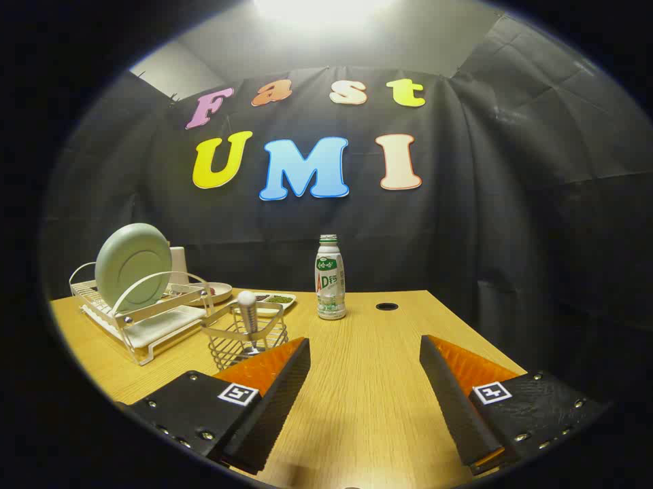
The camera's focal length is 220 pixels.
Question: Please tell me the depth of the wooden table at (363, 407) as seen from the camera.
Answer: 16.4 centimetres

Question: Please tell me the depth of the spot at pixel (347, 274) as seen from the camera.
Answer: 83.2 centimetres

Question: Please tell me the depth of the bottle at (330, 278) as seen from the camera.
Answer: 45.2 centimetres

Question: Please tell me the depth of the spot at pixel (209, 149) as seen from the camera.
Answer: 89.6 centimetres

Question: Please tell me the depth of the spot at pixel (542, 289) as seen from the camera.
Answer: 39.6 centimetres

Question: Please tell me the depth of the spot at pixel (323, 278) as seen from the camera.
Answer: 45.4 centimetres

